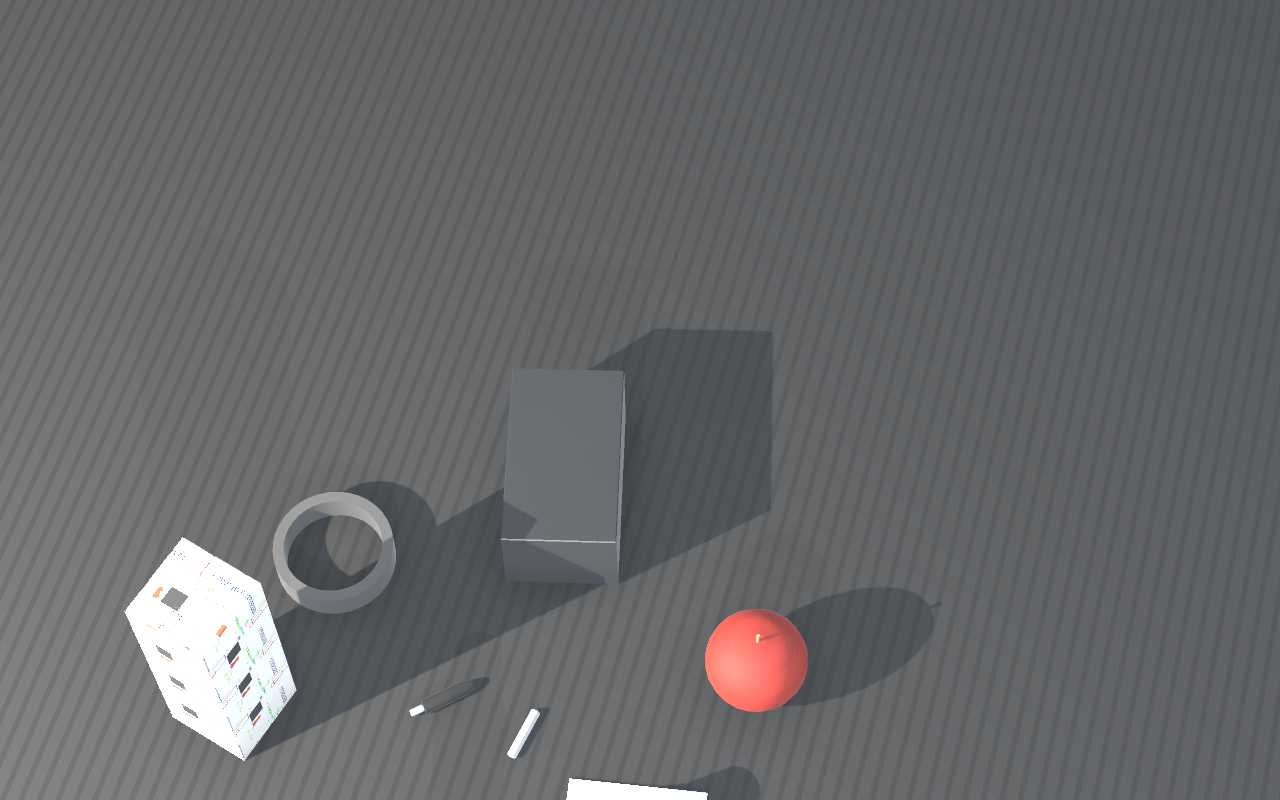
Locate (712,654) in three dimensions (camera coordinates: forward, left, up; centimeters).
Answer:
(187.4, -5.3, -18.7)

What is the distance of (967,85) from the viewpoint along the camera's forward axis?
7.169 ft

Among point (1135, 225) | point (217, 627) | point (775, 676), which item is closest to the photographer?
point (217, 627)

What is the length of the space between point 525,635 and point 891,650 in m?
0.28

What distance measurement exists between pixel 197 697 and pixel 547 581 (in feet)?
0.96

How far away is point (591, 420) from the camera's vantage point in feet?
6.39

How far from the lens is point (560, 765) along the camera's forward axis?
1890mm

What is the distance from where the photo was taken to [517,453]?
6.343ft

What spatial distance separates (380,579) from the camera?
6.375 ft

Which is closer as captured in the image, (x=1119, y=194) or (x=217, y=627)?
(x=217, y=627)

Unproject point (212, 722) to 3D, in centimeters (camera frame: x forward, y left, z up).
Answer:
(185.5, 31.2, -23.5)

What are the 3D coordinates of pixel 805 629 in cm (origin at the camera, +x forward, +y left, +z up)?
(194.1, -12.6, -17.5)

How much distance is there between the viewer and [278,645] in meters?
1.84

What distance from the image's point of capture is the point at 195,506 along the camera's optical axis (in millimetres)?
1997

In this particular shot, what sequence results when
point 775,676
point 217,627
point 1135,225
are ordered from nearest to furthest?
1. point 217,627
2. point 775,676
3. point 1135,225

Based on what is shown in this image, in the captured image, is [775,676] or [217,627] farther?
[775,676]

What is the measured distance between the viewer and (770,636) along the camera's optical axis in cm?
186.3

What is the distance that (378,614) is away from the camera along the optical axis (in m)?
1.95

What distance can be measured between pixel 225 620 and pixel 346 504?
25.2cm

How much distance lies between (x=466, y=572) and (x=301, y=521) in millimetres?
135

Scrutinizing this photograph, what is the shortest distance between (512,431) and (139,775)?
378 mm

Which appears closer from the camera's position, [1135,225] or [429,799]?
[429,799]

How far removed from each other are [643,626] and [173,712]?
35.9 cm
